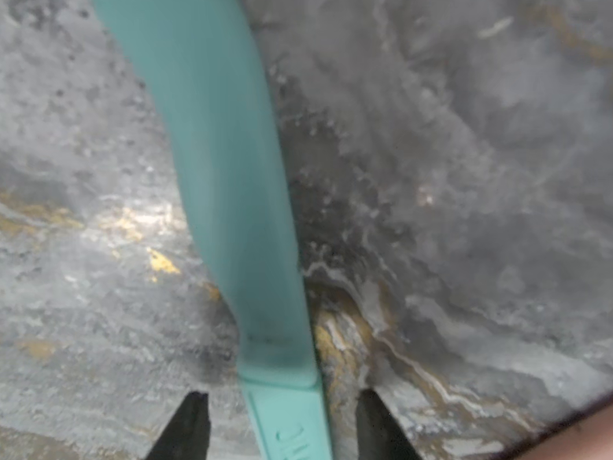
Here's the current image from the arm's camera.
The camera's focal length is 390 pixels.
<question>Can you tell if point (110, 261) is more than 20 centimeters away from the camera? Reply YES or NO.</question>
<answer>NO.</answer>
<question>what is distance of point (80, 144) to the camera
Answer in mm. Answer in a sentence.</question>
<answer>Measured from the camera, point (80, 144) is 68 millimeters away.</answer>
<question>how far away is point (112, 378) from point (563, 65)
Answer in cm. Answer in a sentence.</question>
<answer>Taking depth into account, point (563, 65) and point (112, 378) are 11.9 centimeters apart.</answer>
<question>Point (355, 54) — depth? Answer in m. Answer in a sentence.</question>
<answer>Point (355, 54) appears at a camera distance of 0.060 meters.</answer>
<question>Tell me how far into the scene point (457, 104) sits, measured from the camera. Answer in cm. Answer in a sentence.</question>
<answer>Measured from the camera, point (457, 104) is 6.5 centimeters away.</answer>
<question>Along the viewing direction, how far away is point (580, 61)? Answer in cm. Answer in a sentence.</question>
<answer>Point (580, 61) has a depth from the camera of 6.1 centimeters.</answer>
